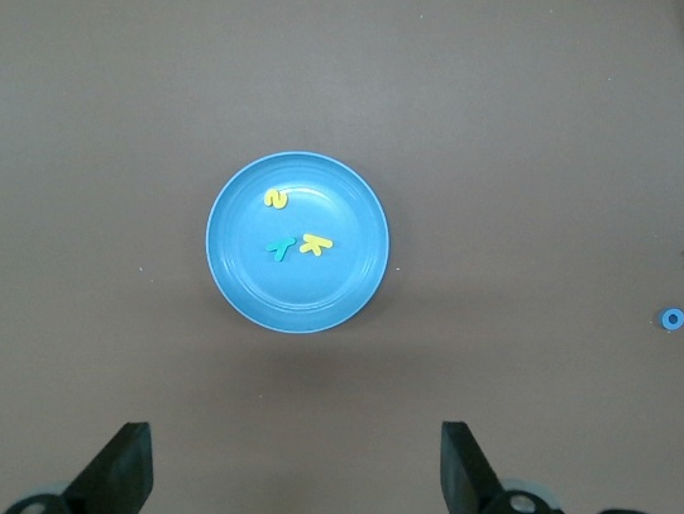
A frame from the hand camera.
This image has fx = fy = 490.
Q1. 9in: is pixel (156,352) farther than that from the camera?
1: No
2: Yes
A1. 2

Q2. From where this photo was taken, how far away is pixel (610,474)?
1: 6in
2: 45in
3: 23in
4: 12in
A2. 3

Q3. What depth does the camera see pixel (561,484) at?
1: 23in
2: 15in
A3. 1

Q4. Need depth of pixel (631,223) from the camera.
1: 64in
2: 31in
3: 45in
4: 22in
A4. 4

Q5. How far is pixel (610,474) away from pixel (561,484)? A rough figure will do.
A5. 2in

Q6. How far do you reckon pixel (216,419) is from pixel (156,352)?
1: 7in
2: 4in
3: 10in
4: 3in
A6. 2

Q7. distance camera pixel (640,396)
1: 55in
2: 35in
3: 23in
A7. 3

